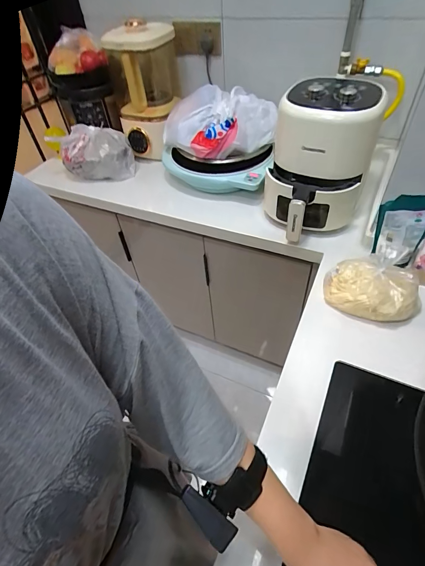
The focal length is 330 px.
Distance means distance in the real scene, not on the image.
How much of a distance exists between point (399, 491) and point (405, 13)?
97.6 cm

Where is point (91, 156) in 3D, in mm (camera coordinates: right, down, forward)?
(-368, -383, 992)

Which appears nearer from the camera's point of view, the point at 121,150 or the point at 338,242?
the point at 338,242

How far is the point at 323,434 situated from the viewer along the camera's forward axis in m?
0.595

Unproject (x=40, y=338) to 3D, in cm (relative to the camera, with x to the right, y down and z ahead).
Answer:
(-11.7, 3.8, 22.2)

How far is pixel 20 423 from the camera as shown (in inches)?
8.01

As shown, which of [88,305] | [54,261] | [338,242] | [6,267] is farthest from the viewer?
[338,242]

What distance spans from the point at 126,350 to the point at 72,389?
0.189ft

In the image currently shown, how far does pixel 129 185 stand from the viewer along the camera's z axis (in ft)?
3.523

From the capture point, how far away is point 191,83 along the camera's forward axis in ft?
3.946

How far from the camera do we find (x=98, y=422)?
0.829ft

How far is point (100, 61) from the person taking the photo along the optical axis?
1.004m

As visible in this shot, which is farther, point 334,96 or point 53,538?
point 334,96

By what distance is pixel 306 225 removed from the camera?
0.893 m

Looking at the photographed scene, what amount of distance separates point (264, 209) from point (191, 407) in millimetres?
679

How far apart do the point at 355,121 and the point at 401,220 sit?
0.763 feet

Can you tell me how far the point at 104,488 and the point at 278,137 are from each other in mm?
896

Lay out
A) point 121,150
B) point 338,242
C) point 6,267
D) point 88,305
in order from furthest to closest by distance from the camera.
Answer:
1. point 121,150
2. point 338,242
3. point 88,305
4. point 6,267

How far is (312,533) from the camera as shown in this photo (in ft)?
1.178

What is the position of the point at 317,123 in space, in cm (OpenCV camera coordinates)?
(22.9, -34.9, 71.4)

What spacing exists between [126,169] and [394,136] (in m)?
0.846

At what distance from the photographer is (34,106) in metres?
1.226

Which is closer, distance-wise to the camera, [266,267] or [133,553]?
[133,553]
